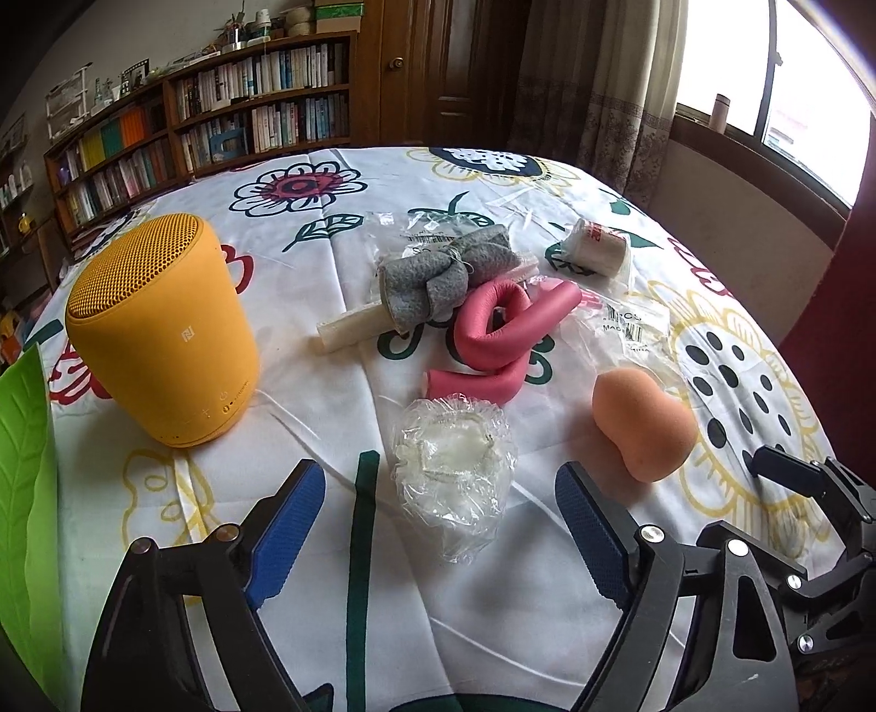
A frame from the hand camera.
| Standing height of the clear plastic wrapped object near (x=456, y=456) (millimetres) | 32 |
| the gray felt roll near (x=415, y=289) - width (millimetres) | 29 |
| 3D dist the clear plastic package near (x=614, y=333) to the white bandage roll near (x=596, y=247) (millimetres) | 86 |
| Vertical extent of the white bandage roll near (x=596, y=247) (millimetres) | 34 |
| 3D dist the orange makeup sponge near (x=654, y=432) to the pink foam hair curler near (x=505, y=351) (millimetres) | 72 |
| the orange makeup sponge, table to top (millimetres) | 33 |
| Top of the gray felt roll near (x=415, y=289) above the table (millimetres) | 39 |
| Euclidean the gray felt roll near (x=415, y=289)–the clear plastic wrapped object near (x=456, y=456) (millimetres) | 82 |
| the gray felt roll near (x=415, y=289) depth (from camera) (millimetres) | 151 |
